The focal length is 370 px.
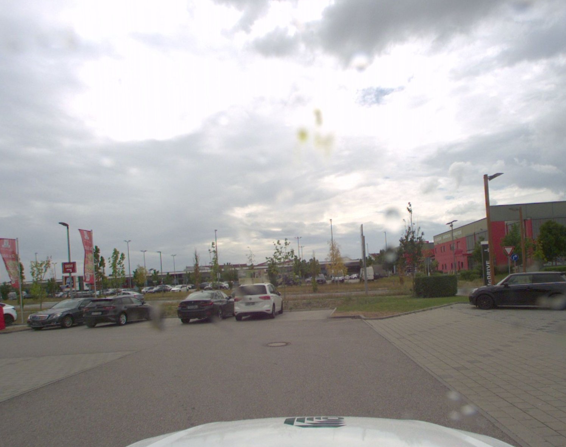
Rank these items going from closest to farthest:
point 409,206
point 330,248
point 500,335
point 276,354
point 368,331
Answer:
point 276,354
point 500,335
point 368,331
point 409,206
point 330,248

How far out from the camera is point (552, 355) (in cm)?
591

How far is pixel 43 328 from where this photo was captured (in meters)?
19.5

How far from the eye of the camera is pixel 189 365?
680cm

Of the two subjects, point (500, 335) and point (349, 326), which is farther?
point (349, 326)

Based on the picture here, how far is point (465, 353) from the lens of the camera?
21.3 feet

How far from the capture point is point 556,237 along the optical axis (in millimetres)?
49183

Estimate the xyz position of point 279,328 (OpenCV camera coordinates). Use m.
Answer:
(-0.07, 3.50, 11.99)

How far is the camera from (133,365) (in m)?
7.16

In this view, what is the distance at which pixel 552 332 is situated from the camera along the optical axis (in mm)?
8146

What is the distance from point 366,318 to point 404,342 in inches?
199

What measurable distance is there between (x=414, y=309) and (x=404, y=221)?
9430 mm

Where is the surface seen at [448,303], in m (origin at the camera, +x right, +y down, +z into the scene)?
(7.86, 3.74, 16.46)

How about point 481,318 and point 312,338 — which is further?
point 481,318

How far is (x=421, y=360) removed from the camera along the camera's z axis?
6229 millimetres

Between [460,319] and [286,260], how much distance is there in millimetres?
14291

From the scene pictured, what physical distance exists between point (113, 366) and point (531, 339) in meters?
8.77

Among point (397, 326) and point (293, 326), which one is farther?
point (293, 326)

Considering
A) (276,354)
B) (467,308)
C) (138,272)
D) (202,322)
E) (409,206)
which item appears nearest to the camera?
(276,354)

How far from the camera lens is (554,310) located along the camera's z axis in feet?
39.8

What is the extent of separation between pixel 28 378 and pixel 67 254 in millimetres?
18757

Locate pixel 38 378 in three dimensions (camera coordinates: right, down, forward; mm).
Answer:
(-4192, 2657, 6312)

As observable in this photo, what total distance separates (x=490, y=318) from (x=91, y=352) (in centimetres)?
1178
